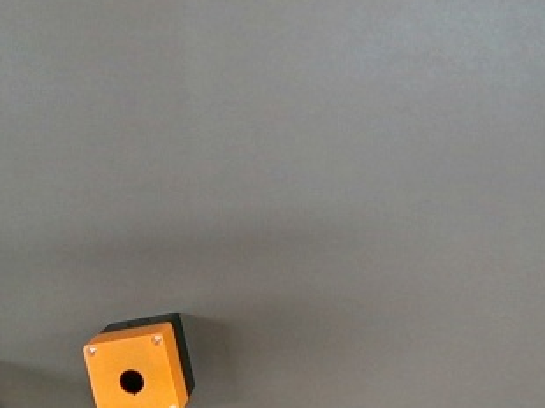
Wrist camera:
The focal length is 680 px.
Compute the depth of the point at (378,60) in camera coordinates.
0.606 m

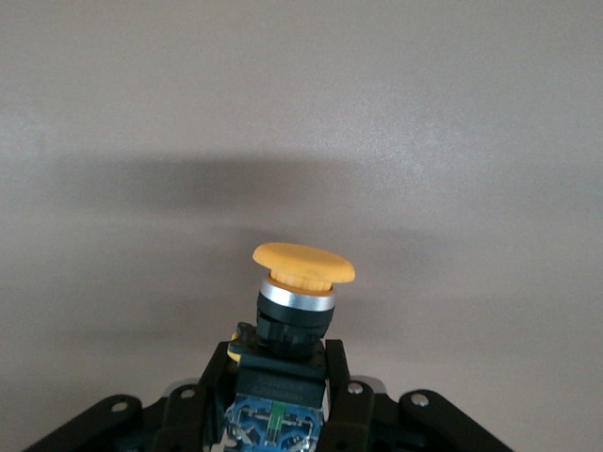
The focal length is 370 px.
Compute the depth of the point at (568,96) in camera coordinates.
0.195 m

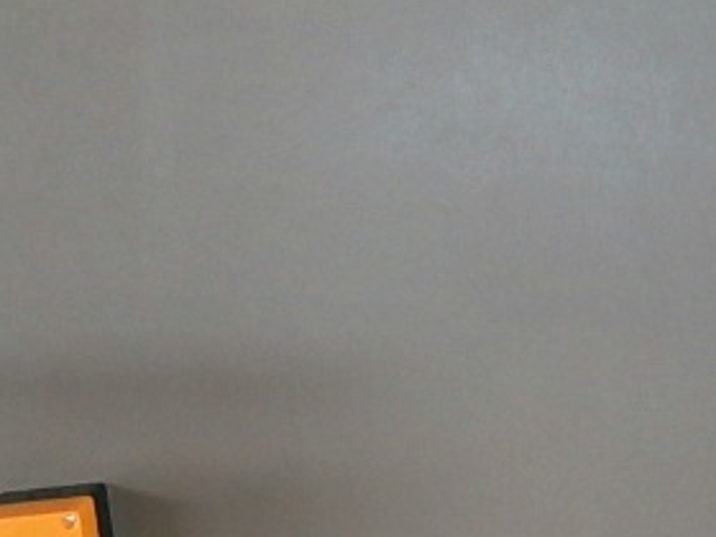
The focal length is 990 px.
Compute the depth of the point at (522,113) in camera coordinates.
0.617 m

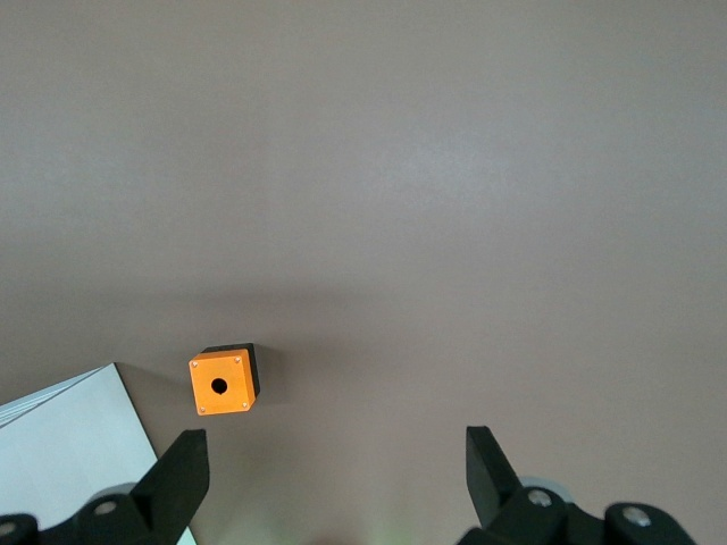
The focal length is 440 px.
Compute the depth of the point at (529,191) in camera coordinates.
0.608 m

